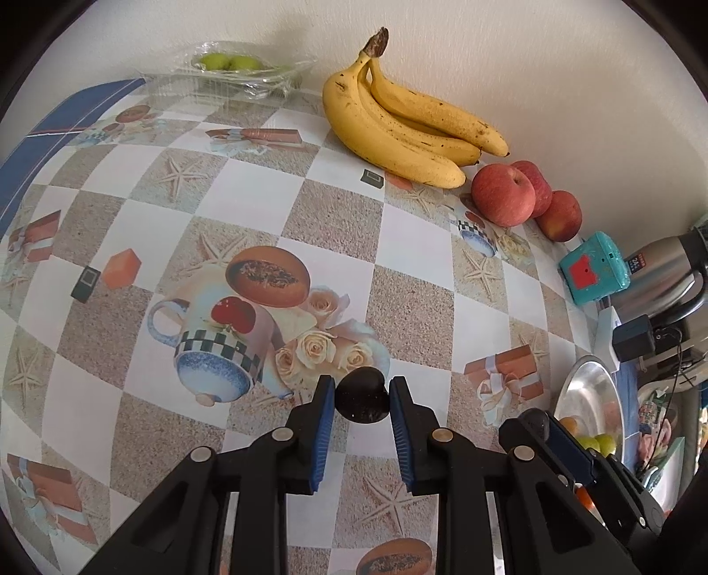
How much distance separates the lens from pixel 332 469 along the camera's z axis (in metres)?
0.131

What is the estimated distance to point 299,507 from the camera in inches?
4.58

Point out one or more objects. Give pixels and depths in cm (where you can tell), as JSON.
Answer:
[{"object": "steel bowl", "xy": [589, 389]}, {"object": "bananas", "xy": [398, 133], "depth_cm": 22.8}, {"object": "small dark fruit", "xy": [362, 400], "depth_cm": 11.6}, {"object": "patterned tablecloth", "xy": [336, 230], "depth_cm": 18.5}, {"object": "apples", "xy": [505, 195], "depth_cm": 22.8}]

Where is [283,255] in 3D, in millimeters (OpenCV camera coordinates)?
(-47, -36, 166)

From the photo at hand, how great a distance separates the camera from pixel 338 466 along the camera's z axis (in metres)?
0.132

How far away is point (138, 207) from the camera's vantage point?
0.454 feet

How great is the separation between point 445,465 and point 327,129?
298 mm

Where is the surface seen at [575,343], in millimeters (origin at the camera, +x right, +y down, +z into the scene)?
(264, 38, 253)

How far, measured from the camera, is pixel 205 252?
0.149 metres

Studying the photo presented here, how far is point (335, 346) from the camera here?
0.157 m

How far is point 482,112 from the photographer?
0.264m

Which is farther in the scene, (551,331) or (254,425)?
(551,331)

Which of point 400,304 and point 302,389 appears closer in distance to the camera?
point 302,389

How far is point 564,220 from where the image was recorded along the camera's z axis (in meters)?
0.284

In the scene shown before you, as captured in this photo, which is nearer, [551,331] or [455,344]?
[455,344]

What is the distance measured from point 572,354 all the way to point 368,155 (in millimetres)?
309

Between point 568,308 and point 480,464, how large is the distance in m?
0.322

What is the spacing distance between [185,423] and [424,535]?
0.160m
